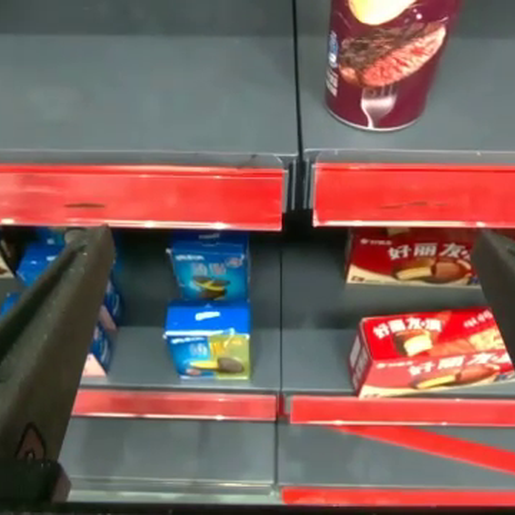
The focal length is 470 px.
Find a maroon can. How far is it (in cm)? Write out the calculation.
Pixel: (388, 57)
Endpoints: (328, 60), (437, 66)
Size in pixels = √((437 - 328)² + (66 - 60)²) = 109 px
Physical size ≈ 6.2 cm
Distance = focal length × physical size / size in pixels = 470 × 6.2 / 109 = 26.7 cm
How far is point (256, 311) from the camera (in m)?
0.643
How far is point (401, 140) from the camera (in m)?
0.288
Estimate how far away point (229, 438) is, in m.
0.873
